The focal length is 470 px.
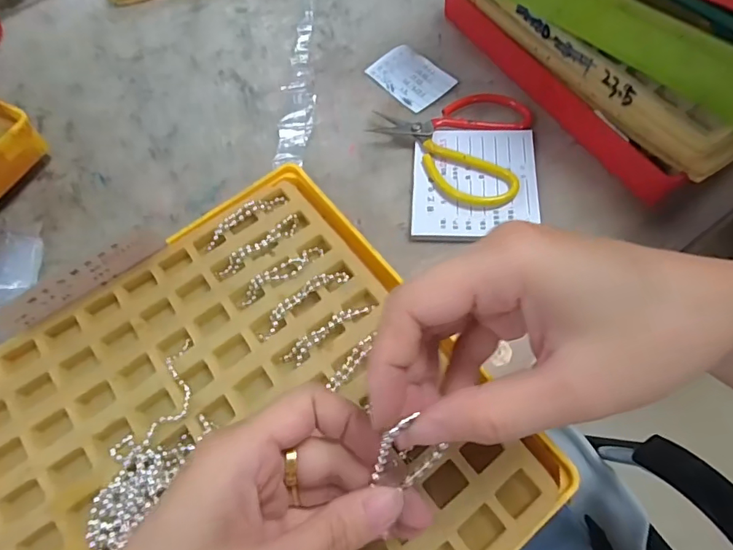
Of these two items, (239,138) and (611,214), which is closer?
(611,214)

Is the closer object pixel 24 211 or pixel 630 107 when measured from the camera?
pixel 630 107

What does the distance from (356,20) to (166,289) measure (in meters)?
0.313

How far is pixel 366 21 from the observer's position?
17.64 inches

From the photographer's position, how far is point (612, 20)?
29.7 centimetres

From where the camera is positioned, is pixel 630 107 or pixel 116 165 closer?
pixel 630 107

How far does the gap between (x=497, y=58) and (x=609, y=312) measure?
0.331 metres

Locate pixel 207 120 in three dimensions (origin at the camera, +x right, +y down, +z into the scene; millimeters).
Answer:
(-136, -133, 413)

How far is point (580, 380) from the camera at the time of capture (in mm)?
141

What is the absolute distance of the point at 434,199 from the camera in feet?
1.143

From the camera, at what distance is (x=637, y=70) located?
1.008 feet

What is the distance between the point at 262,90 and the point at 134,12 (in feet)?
0.585

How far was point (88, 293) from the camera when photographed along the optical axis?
0.994ft

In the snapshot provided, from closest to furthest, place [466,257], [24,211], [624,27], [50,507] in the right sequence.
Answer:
[466,257], [50,507], [624,27], [24,211]

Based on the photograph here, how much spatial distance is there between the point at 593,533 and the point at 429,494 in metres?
0.369

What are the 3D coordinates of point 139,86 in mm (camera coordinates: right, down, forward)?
(-206, -172, 441)

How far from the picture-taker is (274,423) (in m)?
0.177

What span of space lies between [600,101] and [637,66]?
31mm

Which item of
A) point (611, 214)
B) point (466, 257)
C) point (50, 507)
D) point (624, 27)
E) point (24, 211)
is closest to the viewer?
point (466, 257)

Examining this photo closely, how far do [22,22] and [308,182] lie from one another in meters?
0.389

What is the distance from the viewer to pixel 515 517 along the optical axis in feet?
0.755

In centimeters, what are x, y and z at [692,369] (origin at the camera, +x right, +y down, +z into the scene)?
(10.1, 2.9, 14.3)

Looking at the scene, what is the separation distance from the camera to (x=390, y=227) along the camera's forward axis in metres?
0.351
